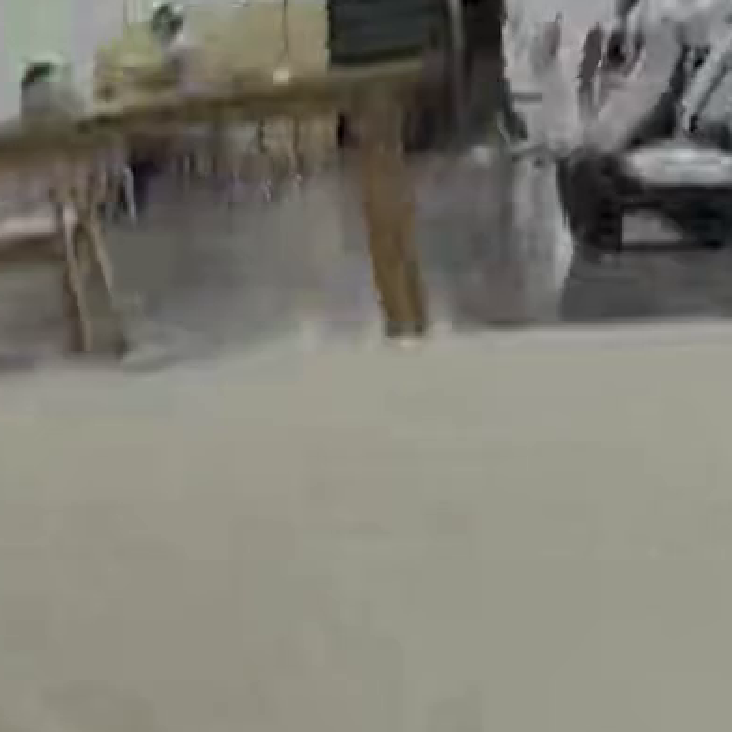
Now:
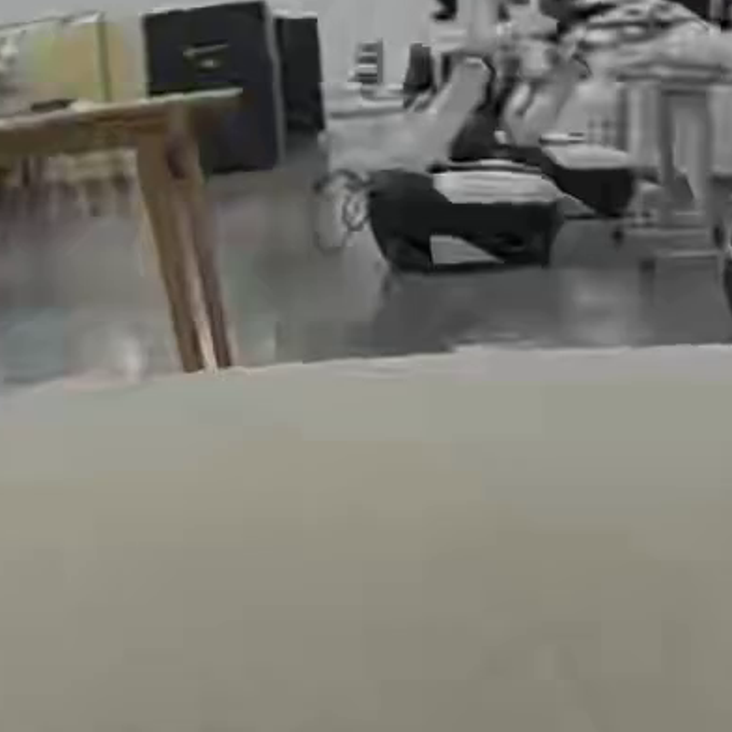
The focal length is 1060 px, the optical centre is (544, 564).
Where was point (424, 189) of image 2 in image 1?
[615, 168]
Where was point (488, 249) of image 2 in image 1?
[679, 229]
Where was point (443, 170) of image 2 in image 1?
[634, 150]
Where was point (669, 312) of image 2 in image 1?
out of view
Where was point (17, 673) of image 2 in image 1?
[273, 635]
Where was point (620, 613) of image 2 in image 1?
out of view
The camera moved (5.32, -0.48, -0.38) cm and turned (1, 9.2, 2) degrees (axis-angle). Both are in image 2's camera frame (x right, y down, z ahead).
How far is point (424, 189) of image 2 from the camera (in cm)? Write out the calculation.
Match in image 1: (615, 168)
Lens distortion: too large to triangulate
Depth ≈ 358.1 cm
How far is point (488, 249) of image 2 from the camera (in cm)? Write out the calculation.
Match in image 1: (679, 229)
Lens distortion: too large to triangulate
Depth ≈ 372.6 cm
